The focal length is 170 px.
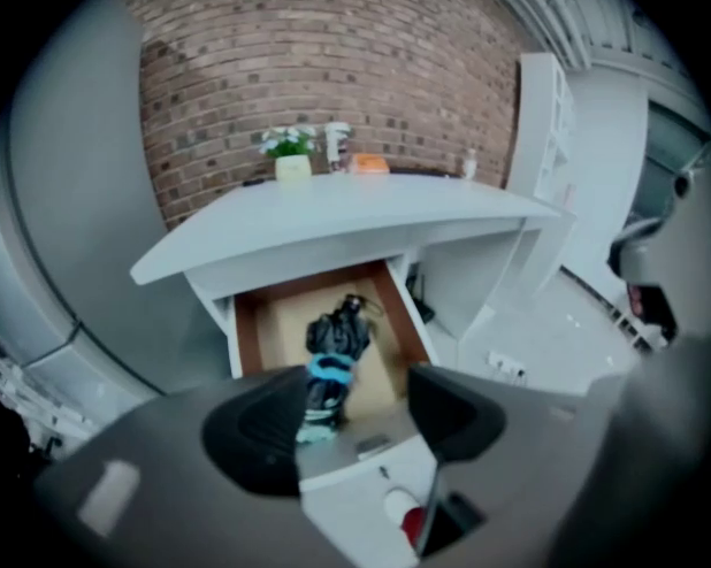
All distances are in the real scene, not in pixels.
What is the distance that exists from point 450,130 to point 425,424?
1172mm

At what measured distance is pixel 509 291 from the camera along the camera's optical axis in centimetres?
105.5

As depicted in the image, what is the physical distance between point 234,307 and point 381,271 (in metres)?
0.270

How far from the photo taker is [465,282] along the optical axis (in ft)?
2.349

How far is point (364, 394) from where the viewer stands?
296 millimetres

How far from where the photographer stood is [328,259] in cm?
23.0

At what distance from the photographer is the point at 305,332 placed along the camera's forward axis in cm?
33.1

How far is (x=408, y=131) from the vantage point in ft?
2.040

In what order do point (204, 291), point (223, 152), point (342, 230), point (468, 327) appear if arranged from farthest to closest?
point (468, 327) → point (223, 152) → point (204, 291) → point (342, 230)

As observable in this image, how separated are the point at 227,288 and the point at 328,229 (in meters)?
0.158

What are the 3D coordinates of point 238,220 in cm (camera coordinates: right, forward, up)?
(-13.9, 17.7, 7.5)

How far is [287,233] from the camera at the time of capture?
0.136 m

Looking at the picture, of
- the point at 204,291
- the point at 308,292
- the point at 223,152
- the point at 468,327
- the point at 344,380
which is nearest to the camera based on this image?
the point at 204,291

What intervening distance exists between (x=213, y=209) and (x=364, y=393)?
0.438m

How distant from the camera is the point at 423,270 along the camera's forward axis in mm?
961

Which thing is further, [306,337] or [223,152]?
[223,152]

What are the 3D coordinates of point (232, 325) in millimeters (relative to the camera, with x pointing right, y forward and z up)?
(-181, 223, -63)

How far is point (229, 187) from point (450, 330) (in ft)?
4.006

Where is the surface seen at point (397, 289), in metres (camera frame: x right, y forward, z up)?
(0.074, 0.301, -0.009)

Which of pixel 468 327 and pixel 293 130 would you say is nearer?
pixel 293 130

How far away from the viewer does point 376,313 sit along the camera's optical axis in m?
0.371

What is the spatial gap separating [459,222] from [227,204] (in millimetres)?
448

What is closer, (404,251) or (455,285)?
(404,251)
